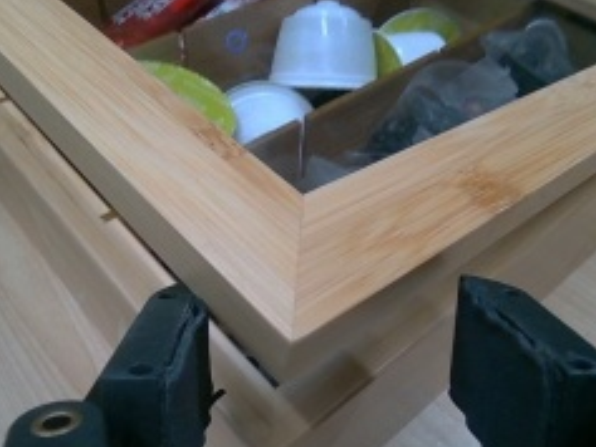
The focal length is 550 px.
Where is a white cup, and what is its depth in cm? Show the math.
Pixel: (325, 48)
Endpoints: (277, 41), (373, 47)
Apparent size = sqrt((373 - 277)^2 + (47 - 41)^2) = 96 px
Actual size ≈ 3.9 cm
Distance = focal length * actual size / apparent size = 550 * 3.9 / 96 = 22.3 cm
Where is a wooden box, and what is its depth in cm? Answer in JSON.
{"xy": [320, 267], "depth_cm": 8.8}
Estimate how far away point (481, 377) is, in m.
0.086
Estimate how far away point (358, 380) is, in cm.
10.3
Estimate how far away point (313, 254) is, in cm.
9.0
